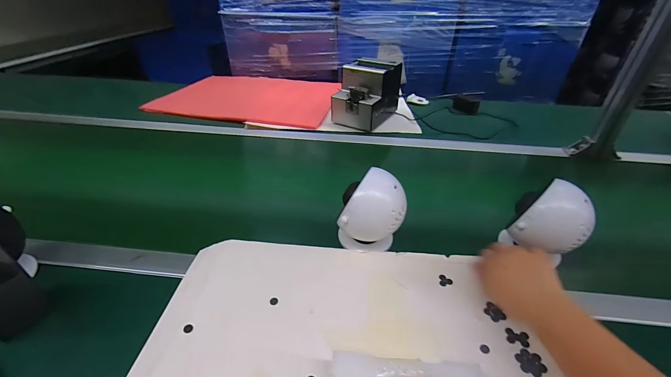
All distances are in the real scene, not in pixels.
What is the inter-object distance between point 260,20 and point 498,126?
0.853 metres

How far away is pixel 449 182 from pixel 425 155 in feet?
0.446

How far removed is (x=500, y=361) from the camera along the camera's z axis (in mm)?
341

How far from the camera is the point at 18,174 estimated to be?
1134mm

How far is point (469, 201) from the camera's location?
1075 mm

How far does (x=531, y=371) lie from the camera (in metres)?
0.331

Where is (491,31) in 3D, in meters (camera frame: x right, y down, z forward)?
(0.528, -0.531, 1.035)

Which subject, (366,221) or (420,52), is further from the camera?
(420,52)

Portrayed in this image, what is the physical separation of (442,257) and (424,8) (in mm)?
891

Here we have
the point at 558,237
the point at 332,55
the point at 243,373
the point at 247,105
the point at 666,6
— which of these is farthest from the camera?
the point at 332,55

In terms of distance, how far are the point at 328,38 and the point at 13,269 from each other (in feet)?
3.356

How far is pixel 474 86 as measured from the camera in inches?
45.66

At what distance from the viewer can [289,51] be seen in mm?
1121

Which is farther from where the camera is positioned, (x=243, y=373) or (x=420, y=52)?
(x=420, y=52)

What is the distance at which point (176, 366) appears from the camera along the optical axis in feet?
1.078

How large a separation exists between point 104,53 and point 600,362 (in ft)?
8.086

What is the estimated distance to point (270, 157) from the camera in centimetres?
136.6

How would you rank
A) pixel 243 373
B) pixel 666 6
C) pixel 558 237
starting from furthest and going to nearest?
pixel 666 6
pixel 558 237
pixel 243 373

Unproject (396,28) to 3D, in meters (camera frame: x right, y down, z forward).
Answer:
(0.209, -0.550, 1.051)

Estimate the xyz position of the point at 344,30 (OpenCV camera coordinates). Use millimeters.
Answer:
(33, -554, 1071)

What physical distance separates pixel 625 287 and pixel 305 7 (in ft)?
5.990

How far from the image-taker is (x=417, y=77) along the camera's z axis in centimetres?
114.6

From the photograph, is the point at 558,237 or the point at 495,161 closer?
the point at 558,237
